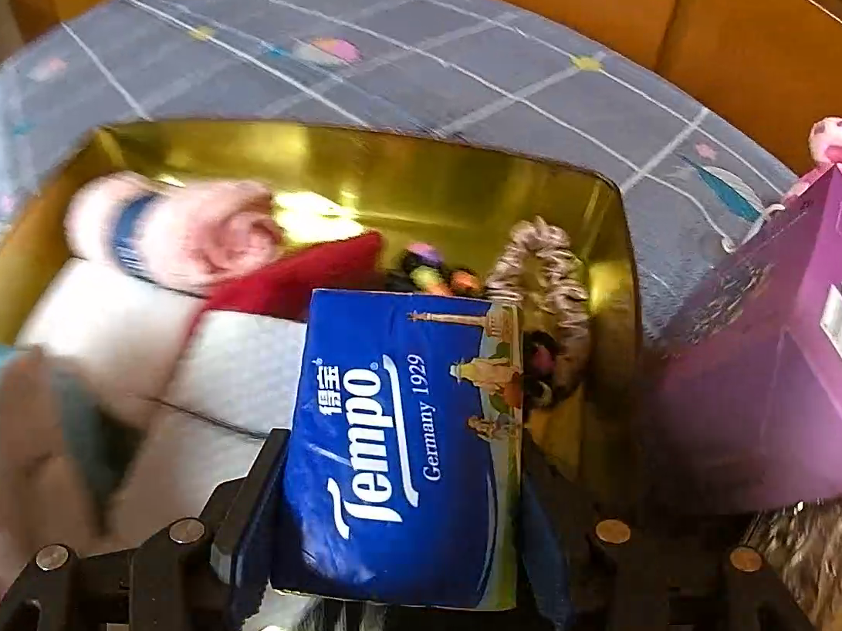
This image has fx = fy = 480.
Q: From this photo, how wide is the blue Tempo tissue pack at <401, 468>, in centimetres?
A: 5.2
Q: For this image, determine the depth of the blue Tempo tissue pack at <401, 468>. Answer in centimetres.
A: 10.0
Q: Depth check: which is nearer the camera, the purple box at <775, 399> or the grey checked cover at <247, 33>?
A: purple box
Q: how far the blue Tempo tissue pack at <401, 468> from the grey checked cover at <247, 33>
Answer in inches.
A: 17.5
